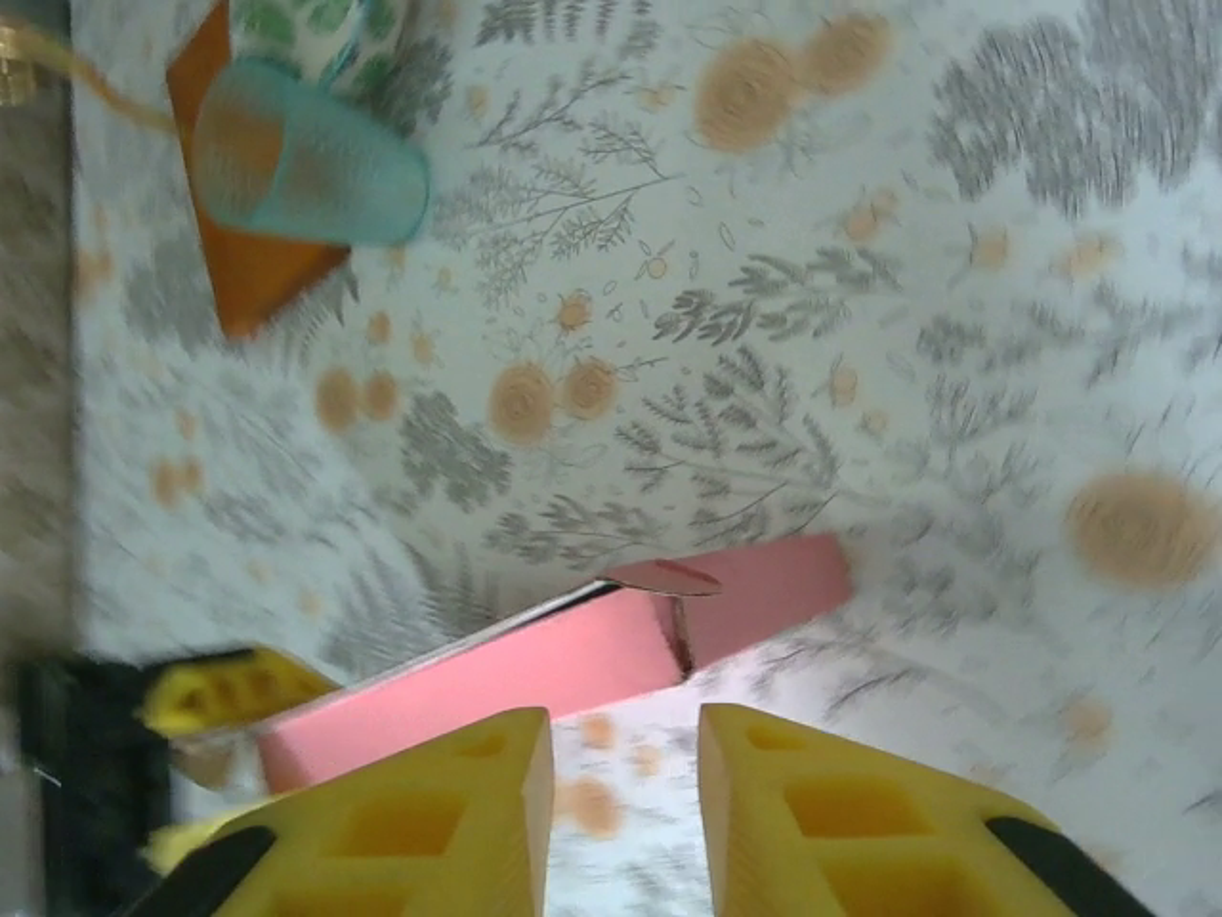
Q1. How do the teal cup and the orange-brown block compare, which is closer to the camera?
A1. The teal cup

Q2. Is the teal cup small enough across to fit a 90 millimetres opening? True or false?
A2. True

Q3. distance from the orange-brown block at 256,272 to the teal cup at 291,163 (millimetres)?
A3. 168 millimetres

